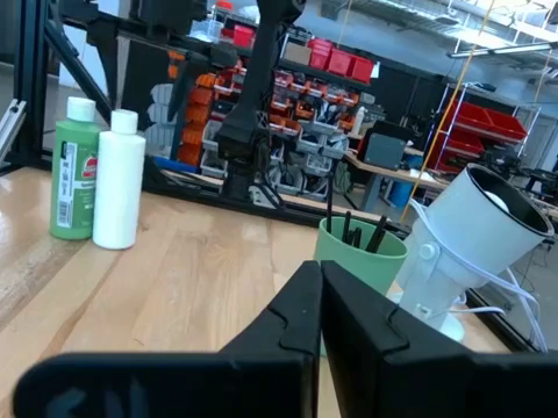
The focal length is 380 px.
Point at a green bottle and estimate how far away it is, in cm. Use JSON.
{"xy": [76, 146], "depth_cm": 39.9}
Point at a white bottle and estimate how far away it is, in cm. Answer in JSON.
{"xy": [120, 143], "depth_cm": 41.2}
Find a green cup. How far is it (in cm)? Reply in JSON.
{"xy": [376, 267], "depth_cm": 32.4}
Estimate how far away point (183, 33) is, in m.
0.406
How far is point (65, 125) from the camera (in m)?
0.392
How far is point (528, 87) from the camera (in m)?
4.858
